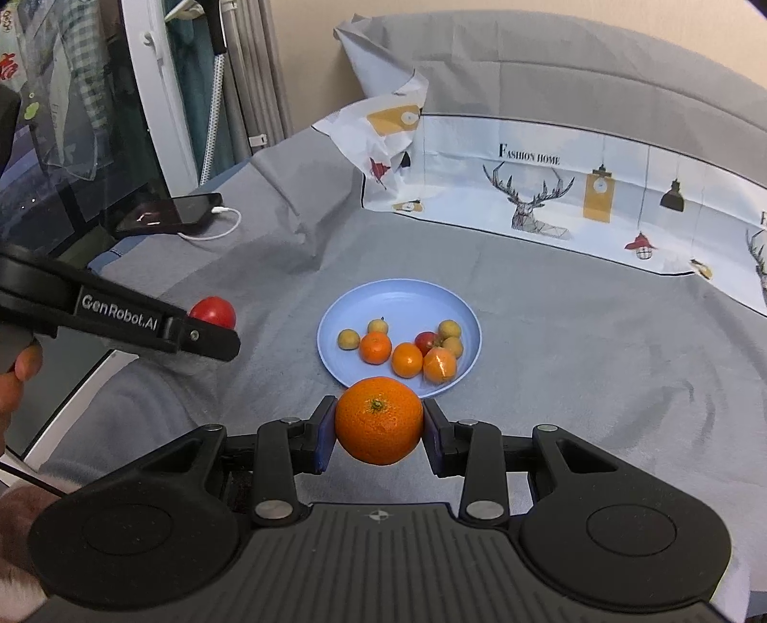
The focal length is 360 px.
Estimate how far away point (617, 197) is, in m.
0.574
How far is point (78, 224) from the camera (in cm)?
123.4
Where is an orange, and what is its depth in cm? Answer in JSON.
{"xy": [379, 421], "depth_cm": 12.0}
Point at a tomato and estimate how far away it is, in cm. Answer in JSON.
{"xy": [214, 313], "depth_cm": 18.8}
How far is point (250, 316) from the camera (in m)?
0.448
